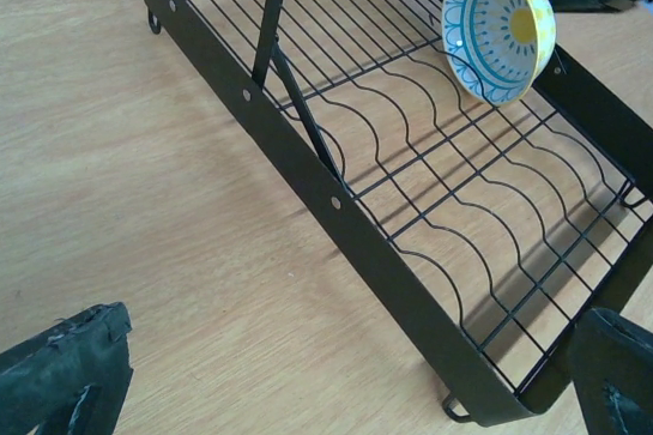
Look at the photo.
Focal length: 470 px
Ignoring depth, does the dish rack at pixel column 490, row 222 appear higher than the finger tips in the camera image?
yes
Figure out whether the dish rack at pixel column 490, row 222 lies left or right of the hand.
right
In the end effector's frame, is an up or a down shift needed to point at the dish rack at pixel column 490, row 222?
down
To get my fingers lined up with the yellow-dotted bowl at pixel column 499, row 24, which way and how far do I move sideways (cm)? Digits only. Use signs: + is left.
-13.6
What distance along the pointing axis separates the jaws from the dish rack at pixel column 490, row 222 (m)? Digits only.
0.254
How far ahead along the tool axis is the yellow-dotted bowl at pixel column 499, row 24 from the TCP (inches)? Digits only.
15.1
